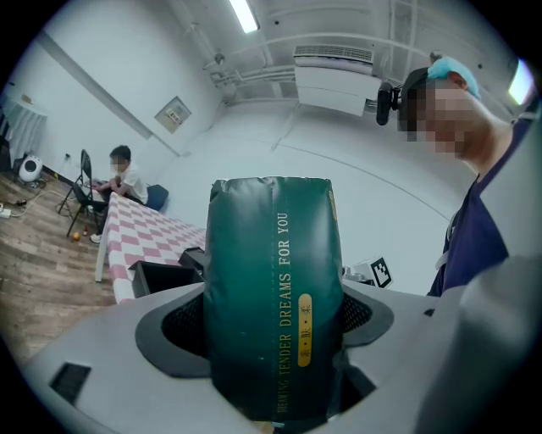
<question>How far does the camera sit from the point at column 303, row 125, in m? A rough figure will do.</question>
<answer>1.50 m.</answer>
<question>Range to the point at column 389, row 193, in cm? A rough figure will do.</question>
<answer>95 cm.</answer>
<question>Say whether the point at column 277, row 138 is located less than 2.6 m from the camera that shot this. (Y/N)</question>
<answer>Y.</answer>
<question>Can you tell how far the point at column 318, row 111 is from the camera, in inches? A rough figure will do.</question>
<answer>60 in.</answer>
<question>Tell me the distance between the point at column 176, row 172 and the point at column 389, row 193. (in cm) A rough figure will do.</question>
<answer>311 cm.</answer>
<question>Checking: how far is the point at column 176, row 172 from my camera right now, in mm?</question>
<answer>1982 mm.</answer>
